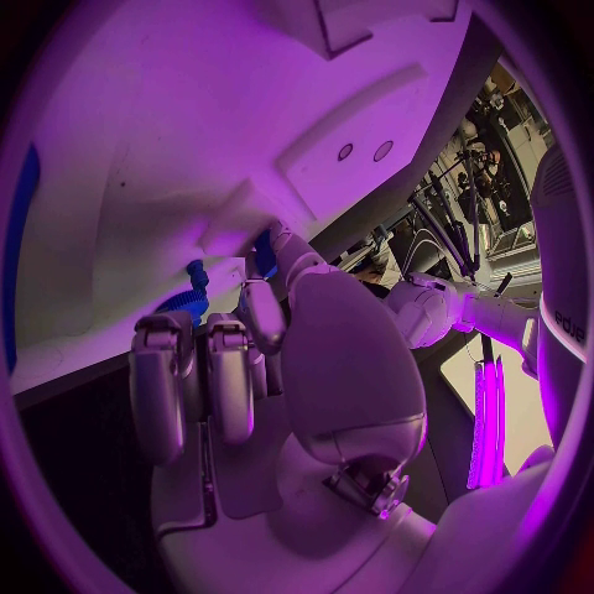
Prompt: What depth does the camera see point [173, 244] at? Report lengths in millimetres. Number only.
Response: 84

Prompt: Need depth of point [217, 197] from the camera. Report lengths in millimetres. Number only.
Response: 80

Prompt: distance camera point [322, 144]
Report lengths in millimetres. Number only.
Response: 79

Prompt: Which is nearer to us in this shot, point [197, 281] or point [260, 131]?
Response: point [260, 131]

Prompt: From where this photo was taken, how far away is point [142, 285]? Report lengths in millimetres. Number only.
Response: 88

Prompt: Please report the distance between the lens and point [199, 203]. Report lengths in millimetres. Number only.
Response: 75

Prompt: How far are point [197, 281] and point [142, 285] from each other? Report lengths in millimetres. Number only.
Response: 41

